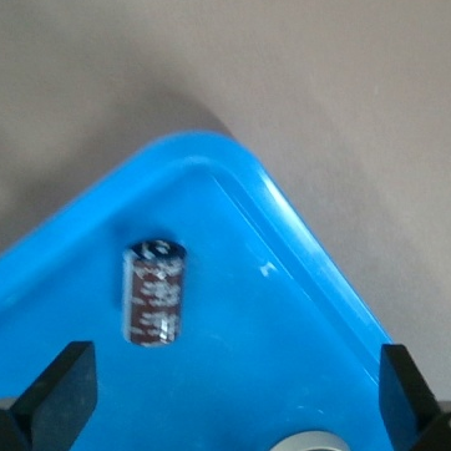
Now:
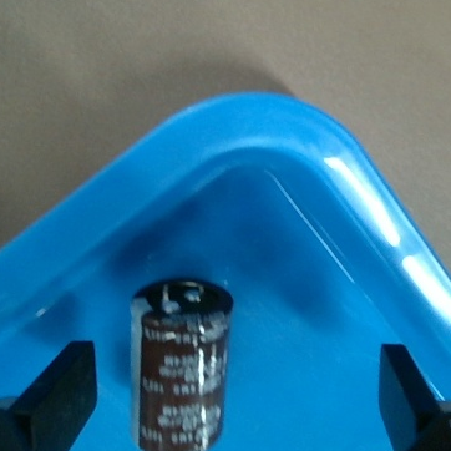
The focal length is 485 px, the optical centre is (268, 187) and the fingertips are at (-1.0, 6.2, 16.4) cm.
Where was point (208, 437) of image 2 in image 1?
[172, 333]
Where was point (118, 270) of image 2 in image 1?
[115, 233]
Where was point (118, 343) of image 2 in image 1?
[114, 279]
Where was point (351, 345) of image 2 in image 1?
[267, 287]
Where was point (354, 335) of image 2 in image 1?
[269, 282]
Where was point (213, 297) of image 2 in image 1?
[174, 249]
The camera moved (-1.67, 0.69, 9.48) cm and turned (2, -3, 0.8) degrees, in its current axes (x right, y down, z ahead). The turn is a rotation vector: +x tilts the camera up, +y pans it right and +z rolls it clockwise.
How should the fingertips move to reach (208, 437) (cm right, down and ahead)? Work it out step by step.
In image 1: (172, 333)
Lens distortion: small
Without the rotation = (172, 333) rotated by (-2, 3, -0.8) degrees = (199, 351)
Parallax in y = 351 - 437 = -86 px
Pixels from centre = 351 - 187 = 164 px
Depth = (focal length · move down - pixels from centre · move ahead) / parallax = (485 · 0.69 - 164 · 9.48) / (-86) = (334.65 - 1554.72) / (-86) = -1220.07 / (-86) = 14.2 cm
Right of the camera = (x - centre x) · depth / focal length = (208 - 268) · 14.2 / 485 = -1.8 cm
Down from the camera = (y - centre y) · depth / focal length = (437 - 187) · 14.2 / 485 = 7.3 cm
Offset = (right, down, depth) - fingertips = (-1.8, 7.3, 14.2) - (-1.0, 6.2, 16.4) = (-0.8, 1.1, -2.2) cm
Between the fingers? yes
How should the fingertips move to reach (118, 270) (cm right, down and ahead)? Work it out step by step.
In image 1: (115, 233)
Lens distortion: small
Without the rotation = (115, 233) rotated by (-2, 3, -0.8) degrees = (143, 251)
Parallax in x = 143 - 118 = 25 px
Pixels from centre = 143 - 268 = -125 px
Depth = (focal length · move right - pixels from centre · move ahead) / parallax = (485 · (-1.67) - (-125) · 9.48) / 25 = (-809.95 - (-1185)) / 25 = 375.05 / 25 = 15.0 cm
Right of the camera = (x - centre x) · depth / focal length = (118 - 268) · 15.0 / 485 = -4.6 cm
Down from the camera = (y - centre y) · depth / focal length = (270 - 187) · 15.0 / 485 = 2.6 cm
Offset = (right, down, depth) - fingertips = (-4.6, 2.6, 15.0) - (-1.0, 6.2, 16.4) = (-3.6, -3.6, -1.4) cm
Between the fingers? no
